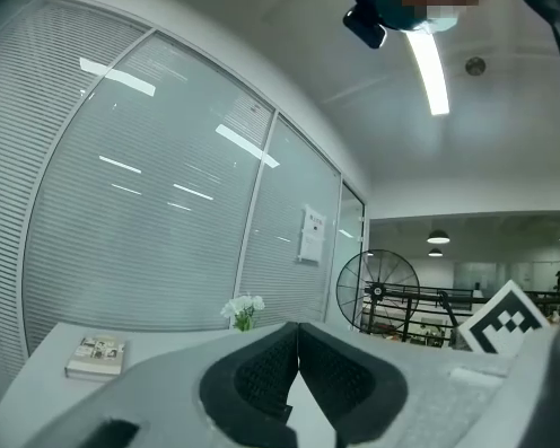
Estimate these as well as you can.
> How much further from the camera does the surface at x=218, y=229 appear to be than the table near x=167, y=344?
0.38 metres
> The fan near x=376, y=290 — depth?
1.34 metres
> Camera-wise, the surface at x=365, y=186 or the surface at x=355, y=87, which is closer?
the surface at x=355, y=87
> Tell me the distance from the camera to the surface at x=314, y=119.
1.69 metres
